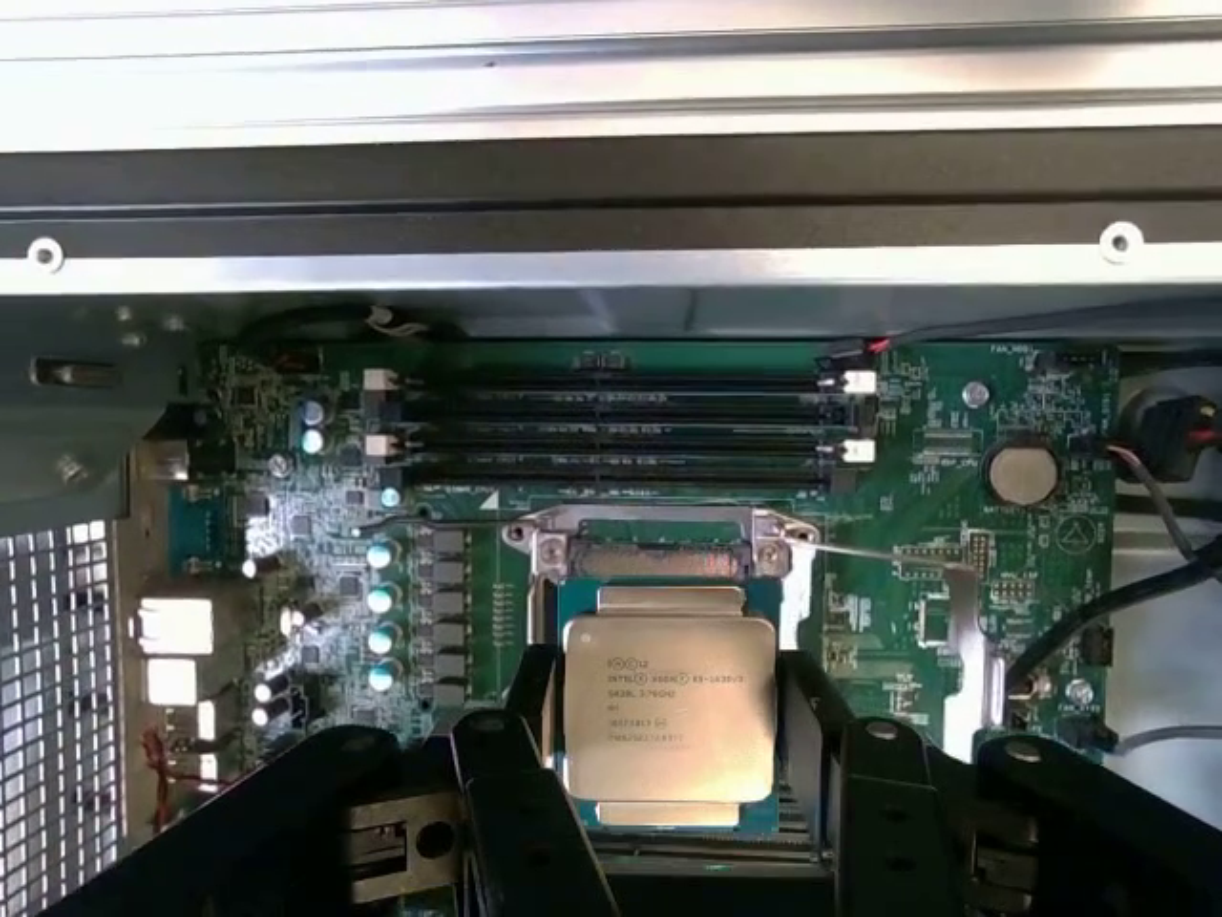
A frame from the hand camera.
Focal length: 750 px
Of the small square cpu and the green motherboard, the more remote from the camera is the green motherboard.
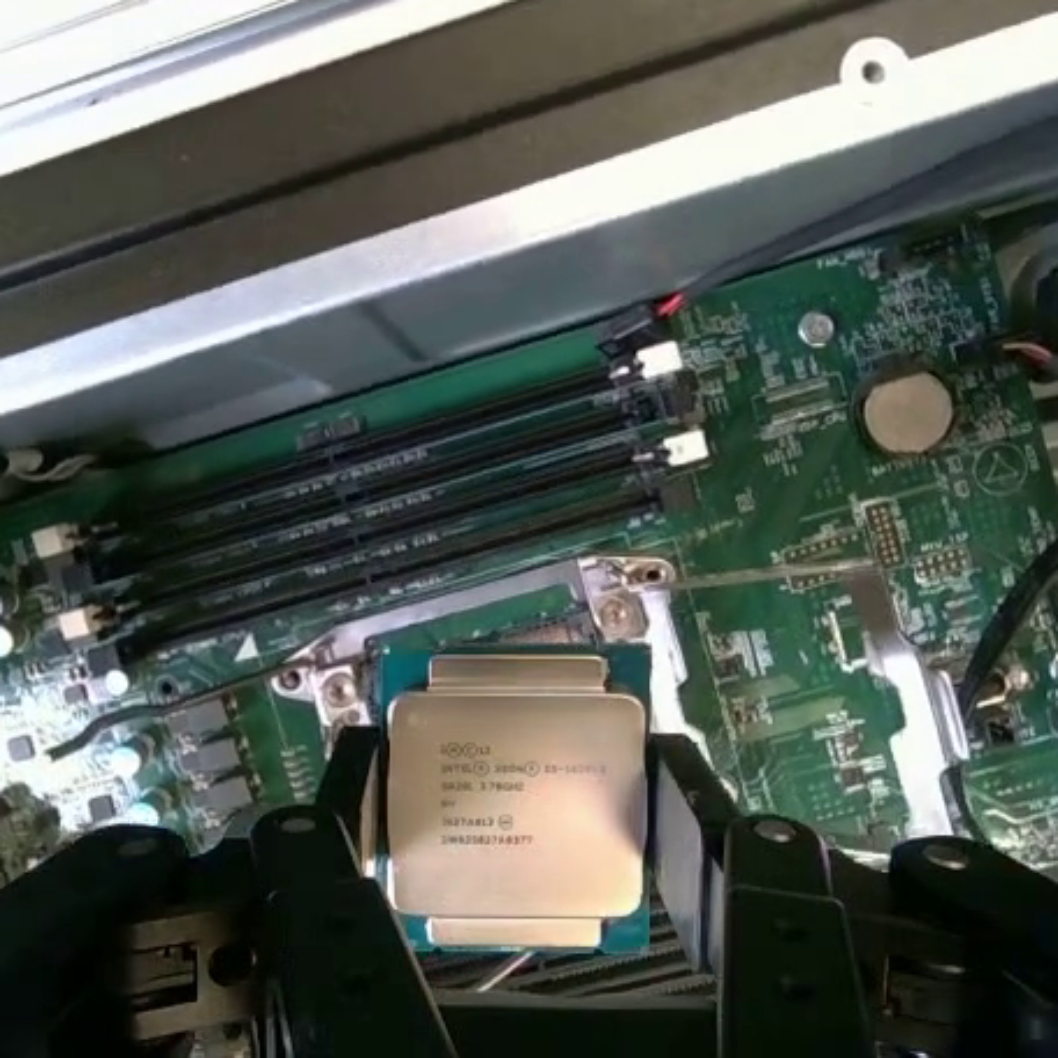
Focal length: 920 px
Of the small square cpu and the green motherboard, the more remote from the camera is the green motherboard.
